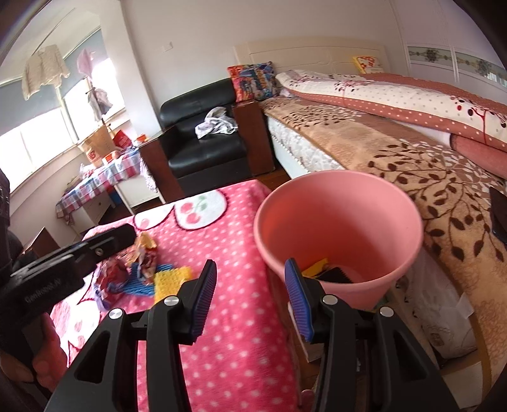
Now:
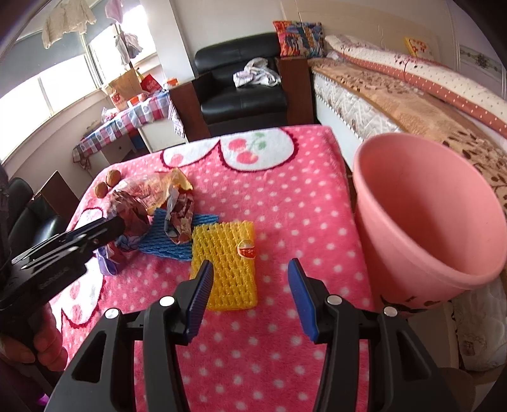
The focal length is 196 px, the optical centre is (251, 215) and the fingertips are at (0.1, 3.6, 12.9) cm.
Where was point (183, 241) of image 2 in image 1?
[150, 282]
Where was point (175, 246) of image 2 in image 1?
[145, 287]
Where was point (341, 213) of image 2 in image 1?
[248, 253]
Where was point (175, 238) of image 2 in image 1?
[145, 281]
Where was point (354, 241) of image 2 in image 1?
[254, 271]
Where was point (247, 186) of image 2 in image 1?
[192, 241]
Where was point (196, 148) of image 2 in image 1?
[158, 212]
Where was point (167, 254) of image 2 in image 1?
[141, 293]
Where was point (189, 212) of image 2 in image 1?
[153, 263]
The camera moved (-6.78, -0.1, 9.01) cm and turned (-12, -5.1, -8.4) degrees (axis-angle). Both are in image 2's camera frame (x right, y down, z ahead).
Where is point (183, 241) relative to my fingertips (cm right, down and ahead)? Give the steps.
Match in image 1: (150, 282)
Lens distortion: too large to triangulate
Depth by eye ≈ 17.8 cm
Right of the camera ≈ -6.5 cm
Down from the camera ≈ 2.5 cm
From the fingertips = (right, down, depth) − fingertips = (-6.5, 2.5, 17.8) − (0.1, 3.6, 12.9) = (-6.6, -1.1, 4.9) cm
Is that point where the fingertips would close? no
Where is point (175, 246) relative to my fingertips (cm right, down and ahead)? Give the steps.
Match in image 1: (145, 287)
Lens distortion: too large to triangulate
Depth by eye ≈ 18.7 cm
Right of the camera ≈ -7.8 cm
Down from the camera ≈ 3.2 cm
From the fingertips = (right, down, depth) − fingertips = (-7.8, 3.2, 18.7) − (0.1, 3.6, 12.9) = (-7.9, -0.4, 5.8) cm
Is that point where the fingertips would close? no
